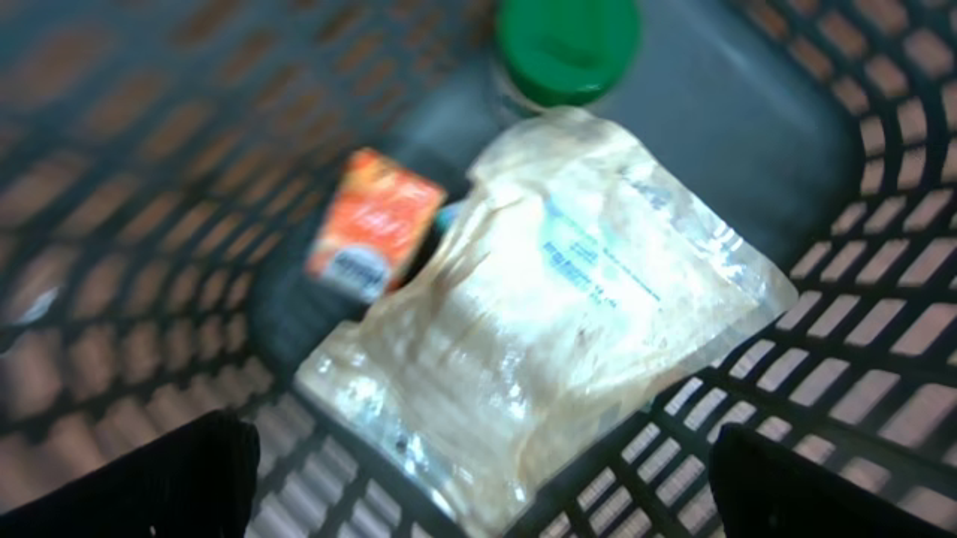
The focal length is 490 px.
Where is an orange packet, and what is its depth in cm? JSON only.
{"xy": [386, 202], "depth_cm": 27.2}
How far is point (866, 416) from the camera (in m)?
0.177
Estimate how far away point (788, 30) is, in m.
0.279
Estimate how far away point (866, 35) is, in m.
0.250
